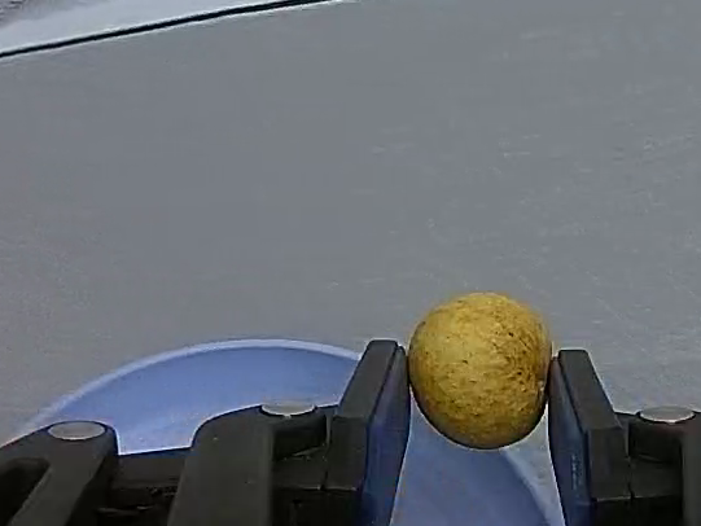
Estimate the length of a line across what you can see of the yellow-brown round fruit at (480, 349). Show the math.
Physical span ≈ 2.5 cm
Endpoints: (463, 444), (491, 293)
Span in pixels = √((491 − 463)² + (444 − 293)²) = 154 px
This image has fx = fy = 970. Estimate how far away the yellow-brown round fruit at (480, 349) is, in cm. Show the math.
Depth = focal length × physical span / span in pixels = 970 × 2.5 / 154 = 15.7 cm
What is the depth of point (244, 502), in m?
0.083
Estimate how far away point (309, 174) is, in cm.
36.8
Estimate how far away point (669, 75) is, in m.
0.372
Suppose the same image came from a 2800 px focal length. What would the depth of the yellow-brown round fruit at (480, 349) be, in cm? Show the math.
Depth = focal length × physical span / span in pixels = 2800 × 2.5 / 154 = 45.5 cm
